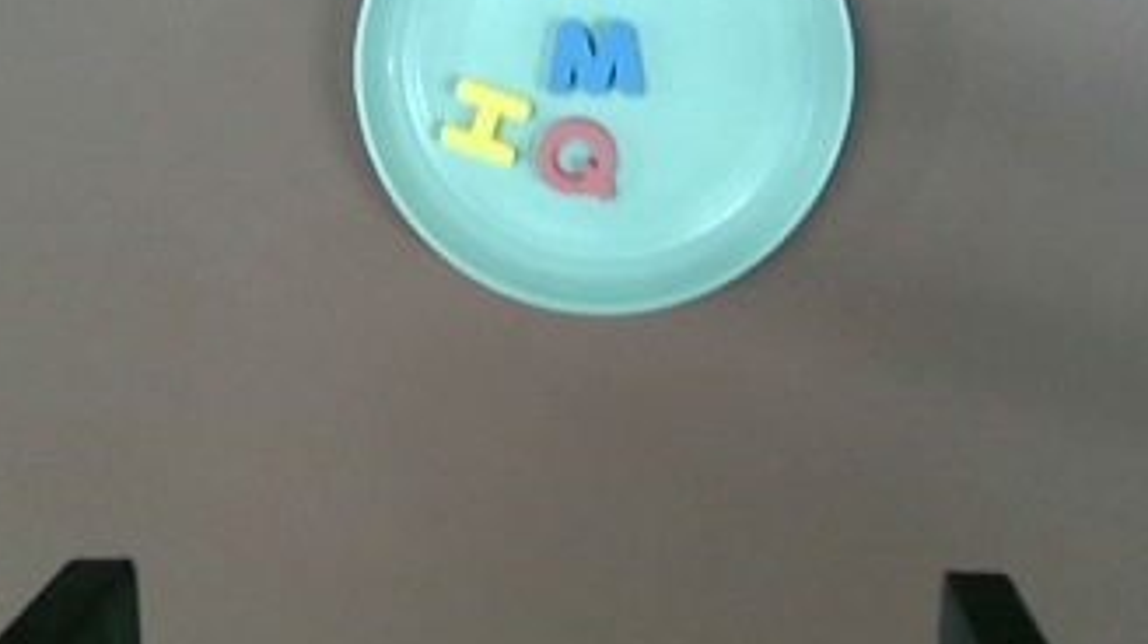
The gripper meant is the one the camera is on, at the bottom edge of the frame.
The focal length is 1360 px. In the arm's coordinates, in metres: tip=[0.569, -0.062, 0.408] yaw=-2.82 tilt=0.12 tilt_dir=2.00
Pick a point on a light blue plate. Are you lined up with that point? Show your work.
Light blue plate: pixel (712, 148)
Going straight down, the gripper lands at: (588, 75)
Error right in the image: about 0.051 m
Error up in the image: about -0.034 m
Image right, in the arm's axes = (cos(yaw), sin(yaw)) = (cos(-2.82), sin(-2.82)) = (-0.949, -0.316)
Image up, in the arm's axes = (-sin(yaw), cos(yaw)) = (0.316, -0.949)
Move = error right * image right + error up * image up = 0.051 * (-0.949, -0.316) + (-0.034) * (0.316, -0.949) = (-0.059, 0.016) m
Target = tip + move = (0.569, -0.062) + (-0.059, 0.016) = (0.510, -0.046) m
Length of the move = sqrt((-0.059)^2 + 0.016^2) = 0.061 m
Lined up (within 0.02 m)? 0.061 >= 0.02, so no
